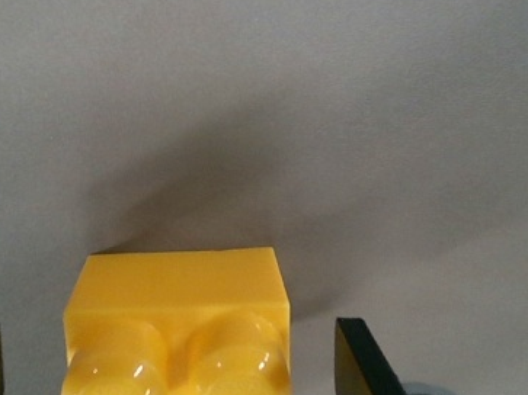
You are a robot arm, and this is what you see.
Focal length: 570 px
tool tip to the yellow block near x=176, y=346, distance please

1.0 centimeters

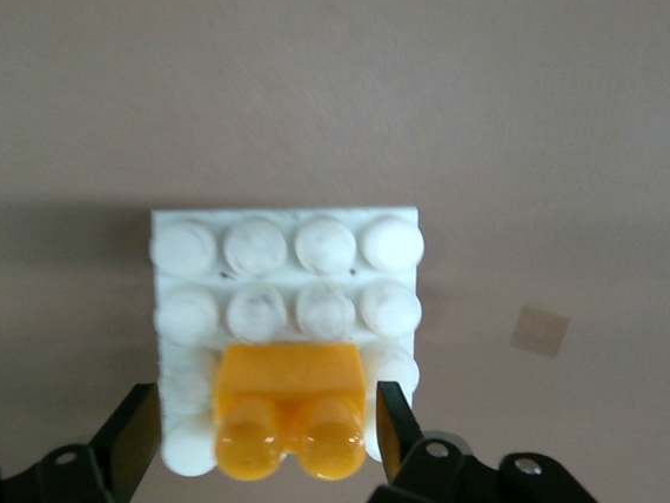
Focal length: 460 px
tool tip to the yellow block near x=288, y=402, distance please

1.7 centimeters

